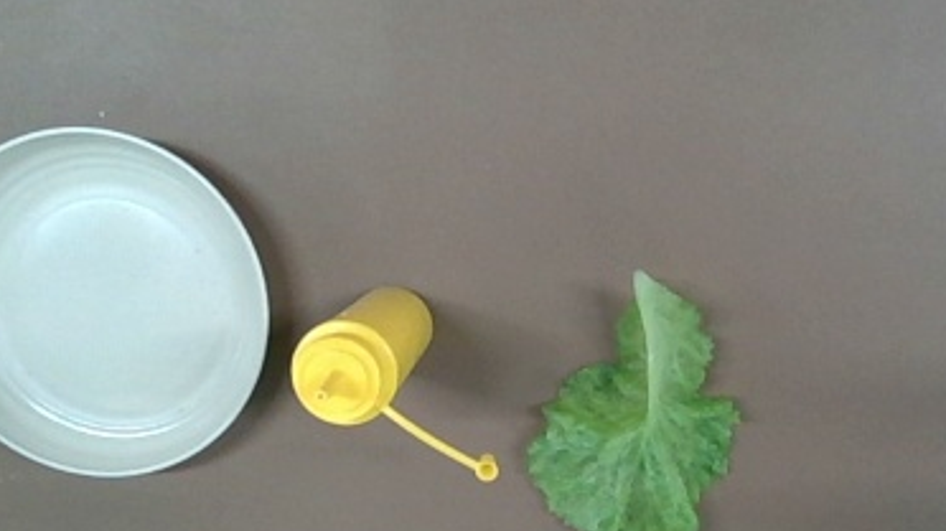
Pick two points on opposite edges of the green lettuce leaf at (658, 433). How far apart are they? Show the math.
Real span ≈ 10.5 cm
Edges: (573, 376), (719, 474)
Span in pixels = √((719 - 573)² + (474 - 376)²) = 176 px
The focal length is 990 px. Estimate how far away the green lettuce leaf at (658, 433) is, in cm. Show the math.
Depth = focal length × real span / span in pixels = 990 × 10.5 / 176 = 59.1 cm
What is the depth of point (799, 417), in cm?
58.5
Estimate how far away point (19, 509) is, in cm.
60.0
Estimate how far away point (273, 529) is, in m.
0.60
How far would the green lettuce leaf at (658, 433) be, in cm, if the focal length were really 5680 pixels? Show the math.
Depth = focal length × real span / span in pixels = 5680 × 10.5 / 176 = 338.9 cm
